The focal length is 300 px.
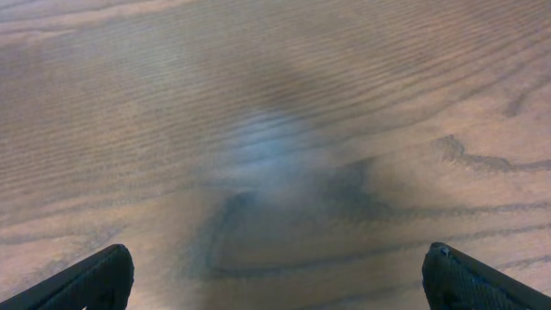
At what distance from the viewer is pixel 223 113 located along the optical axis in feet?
0.69

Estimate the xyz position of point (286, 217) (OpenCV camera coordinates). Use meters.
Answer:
(0.006, 0.037, 0.177)

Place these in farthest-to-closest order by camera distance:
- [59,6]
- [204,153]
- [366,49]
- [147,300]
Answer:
[59,6]
[366,49]
[204,153]
[147,300]

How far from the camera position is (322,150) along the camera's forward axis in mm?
195

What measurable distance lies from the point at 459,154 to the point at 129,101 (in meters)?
0.23

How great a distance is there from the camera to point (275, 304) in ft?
0.52

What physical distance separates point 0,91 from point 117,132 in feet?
0.35

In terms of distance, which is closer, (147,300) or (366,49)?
(147,300)

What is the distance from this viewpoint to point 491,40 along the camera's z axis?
0.754ft

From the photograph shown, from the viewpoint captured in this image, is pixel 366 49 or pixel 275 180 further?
pixel 366 49

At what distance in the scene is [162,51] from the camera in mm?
237

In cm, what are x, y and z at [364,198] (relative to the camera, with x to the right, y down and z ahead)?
(5.3, 2.6, 18.1)

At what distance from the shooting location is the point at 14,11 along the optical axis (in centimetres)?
26.3

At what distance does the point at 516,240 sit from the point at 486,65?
0.13m

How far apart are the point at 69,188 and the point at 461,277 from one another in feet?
0.70

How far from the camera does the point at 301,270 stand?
164 mm

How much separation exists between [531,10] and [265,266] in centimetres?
28.6

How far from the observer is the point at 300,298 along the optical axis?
0.520 feet

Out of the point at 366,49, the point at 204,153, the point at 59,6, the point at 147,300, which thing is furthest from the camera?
the point at 59,6

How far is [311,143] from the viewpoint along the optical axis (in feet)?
0.65

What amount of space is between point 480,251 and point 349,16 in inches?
7.61

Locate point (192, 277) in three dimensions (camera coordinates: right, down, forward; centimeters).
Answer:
(-4.6, 6.8, 16.4)
